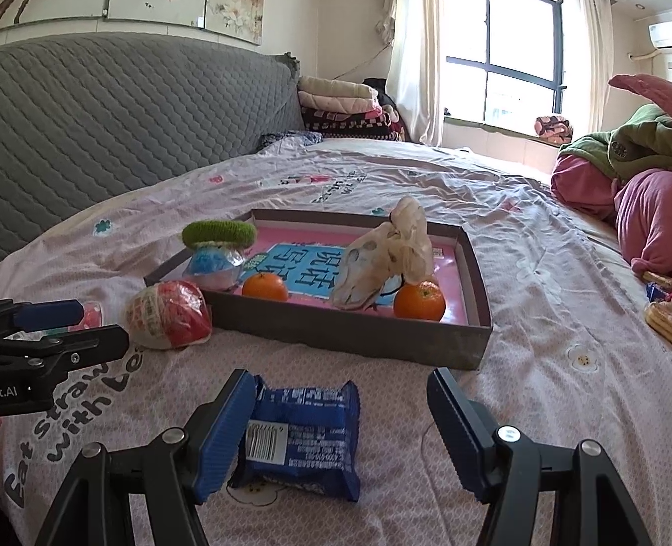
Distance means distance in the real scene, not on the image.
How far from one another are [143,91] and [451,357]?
106.7cm

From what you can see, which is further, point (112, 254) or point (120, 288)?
point (112, 254)

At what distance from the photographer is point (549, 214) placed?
20.29 inches

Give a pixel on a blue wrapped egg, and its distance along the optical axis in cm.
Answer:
(212, 264), 25.4 cm

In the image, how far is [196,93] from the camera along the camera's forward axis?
0.93 metres

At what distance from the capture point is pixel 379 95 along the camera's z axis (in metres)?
1.96

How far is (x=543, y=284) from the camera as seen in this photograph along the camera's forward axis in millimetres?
308

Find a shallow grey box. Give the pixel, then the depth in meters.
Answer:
(346, 334), 0.211 meters

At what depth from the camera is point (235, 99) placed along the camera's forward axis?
115.8cm

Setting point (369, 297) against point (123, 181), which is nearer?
point (369, 297)

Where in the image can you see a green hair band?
[219,232]

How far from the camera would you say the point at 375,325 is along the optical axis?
0.660 feet

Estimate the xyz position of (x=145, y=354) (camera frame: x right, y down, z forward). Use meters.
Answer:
(-0.149, 0.061, 0.199)

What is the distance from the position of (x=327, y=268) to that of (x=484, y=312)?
0.17m

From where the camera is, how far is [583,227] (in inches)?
20.69

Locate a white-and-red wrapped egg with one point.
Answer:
(170, 314)

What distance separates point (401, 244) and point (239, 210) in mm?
365

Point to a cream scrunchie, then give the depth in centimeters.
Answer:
[386,259], 20.5 centimeters

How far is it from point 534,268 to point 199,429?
411 millimetres

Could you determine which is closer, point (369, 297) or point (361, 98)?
point (369, 297)

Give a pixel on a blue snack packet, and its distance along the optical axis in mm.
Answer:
[302, 438], 132 mm

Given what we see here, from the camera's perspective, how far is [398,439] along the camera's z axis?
150mm

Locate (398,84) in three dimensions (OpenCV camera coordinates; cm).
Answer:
(52.4, -164.2, 225.6)
